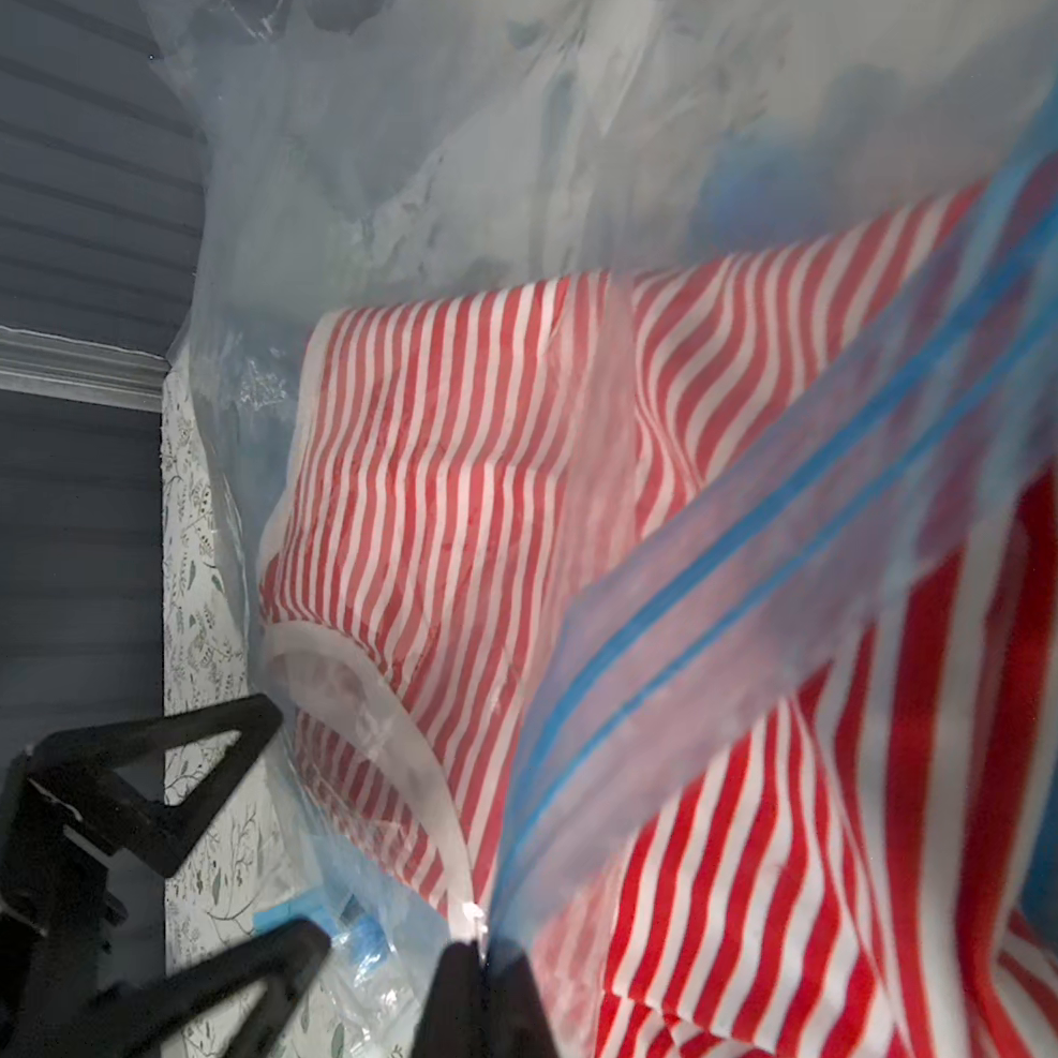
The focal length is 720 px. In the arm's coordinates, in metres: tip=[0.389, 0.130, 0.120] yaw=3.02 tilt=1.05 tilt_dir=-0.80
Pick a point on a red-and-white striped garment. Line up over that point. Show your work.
Red-and-white striped garment: at (842, 1012)
Where the gripper would land: (825, 881)
Gap right in the image ≈ 0.002 m
Gap up in the image ≈ -0.023 m
Image right, in the arm's axes = (cos(yaw), sin(yaw)) = (cos(3.02), sin(3.02)) = (-0.993, 0.121)
Image up, in the arm's axes = (-sin(yaw), cos(yaw)) = (-0.121, -0.993)
Move = gap right · image right + gap up · image up = 0.002 · (-0.993, 0.121) + (-0.023) · (-0.121, -0.993) = (0.001, 0.023) m
Goal = tip + move = (0.389, 0.130) + (0.001, 0.023) = (0.390, 0.153) m
Length of the move = √(0.001² + 0.023²) = 0.023 m
Already lined up (within 0.02 m)? 0.023 ≥ 0.02, so no
